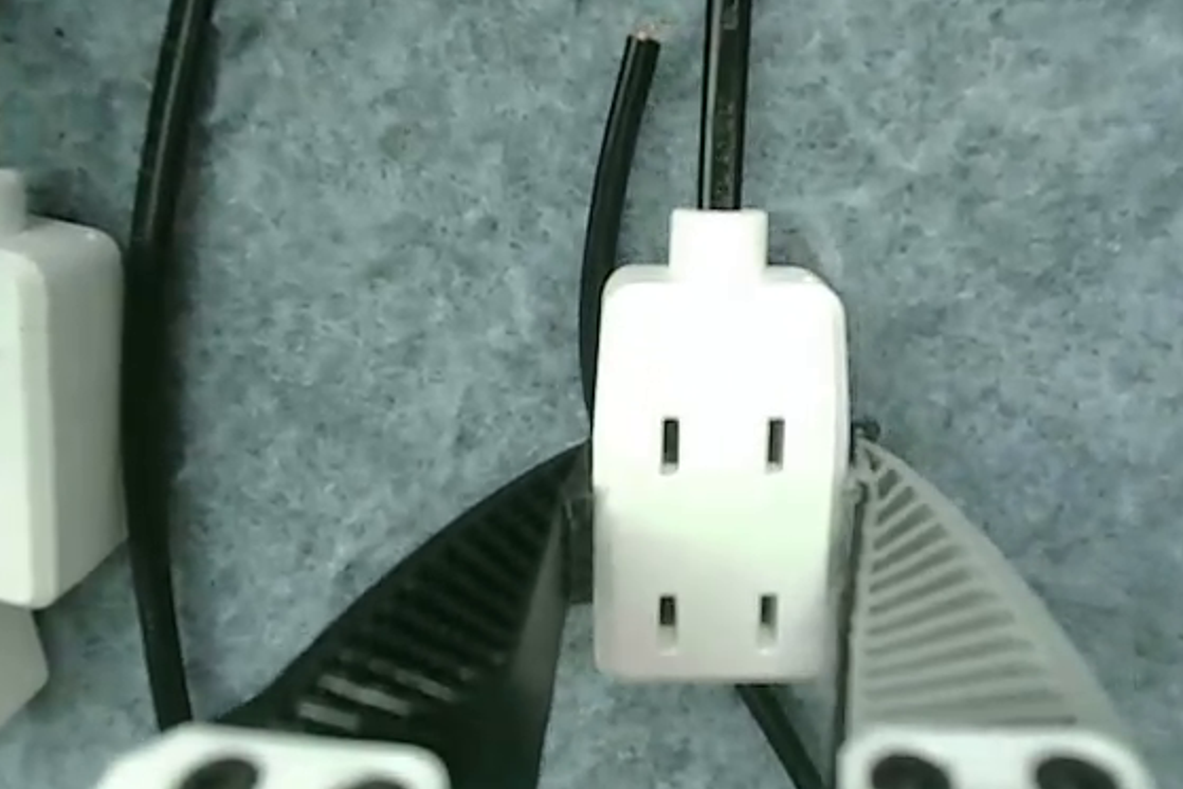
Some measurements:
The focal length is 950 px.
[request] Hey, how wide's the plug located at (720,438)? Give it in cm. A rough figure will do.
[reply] 3 cm
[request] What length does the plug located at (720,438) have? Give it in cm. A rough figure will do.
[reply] 6 cm
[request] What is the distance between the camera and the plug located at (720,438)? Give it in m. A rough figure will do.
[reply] 0.11 m
